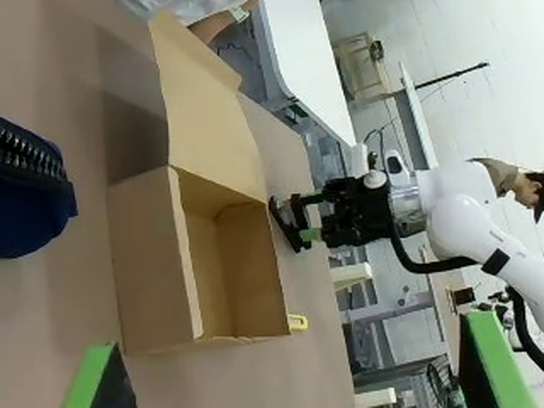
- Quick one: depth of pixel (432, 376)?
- It's about 2725 mm away.
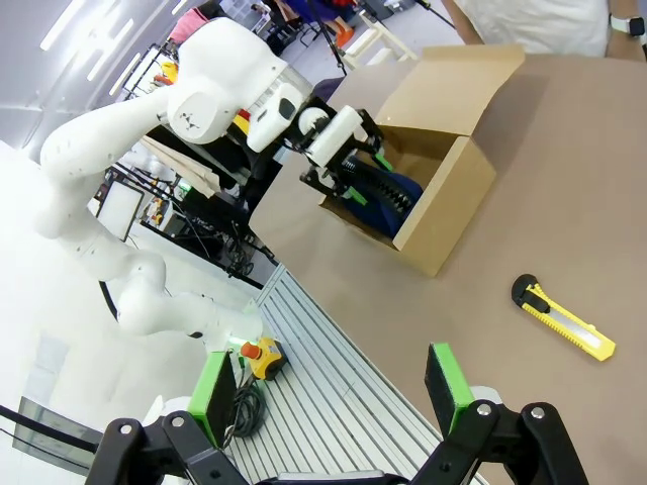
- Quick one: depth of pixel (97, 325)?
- It's about 1754 mm away.
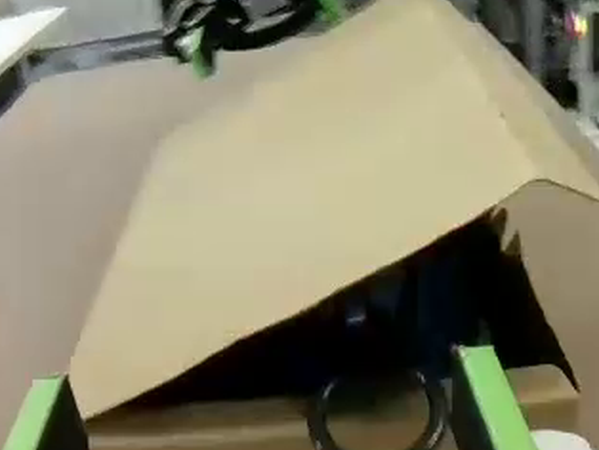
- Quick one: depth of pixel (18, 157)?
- It's about 654 mm away.
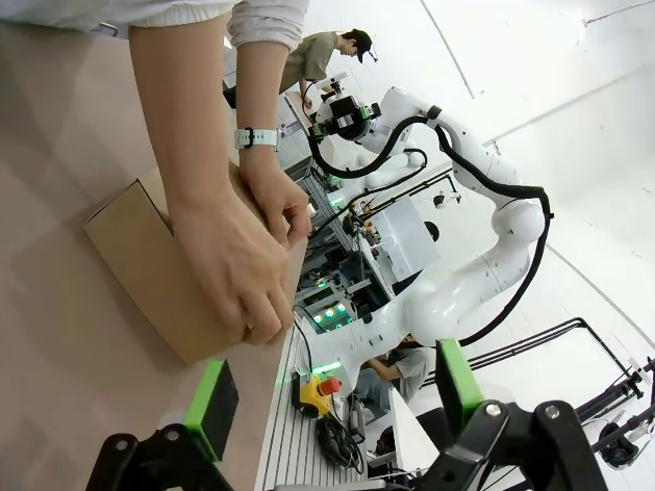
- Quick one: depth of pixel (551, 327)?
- It's about 2725 mm away.
